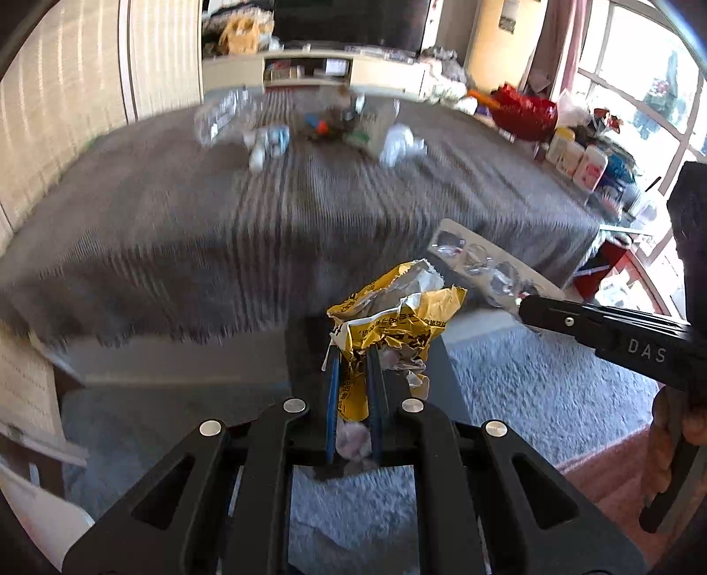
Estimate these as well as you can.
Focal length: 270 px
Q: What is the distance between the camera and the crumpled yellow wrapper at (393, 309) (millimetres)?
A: ~121 mm
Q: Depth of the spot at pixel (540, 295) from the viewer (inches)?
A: ~6.0 in
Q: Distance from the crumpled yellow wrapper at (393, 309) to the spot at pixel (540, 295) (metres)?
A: ~0.111 m
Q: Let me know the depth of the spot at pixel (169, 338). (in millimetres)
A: ~265 mm
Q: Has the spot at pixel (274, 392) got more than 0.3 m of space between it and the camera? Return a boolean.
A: true
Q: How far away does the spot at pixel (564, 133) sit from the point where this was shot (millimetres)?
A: ~420 mm
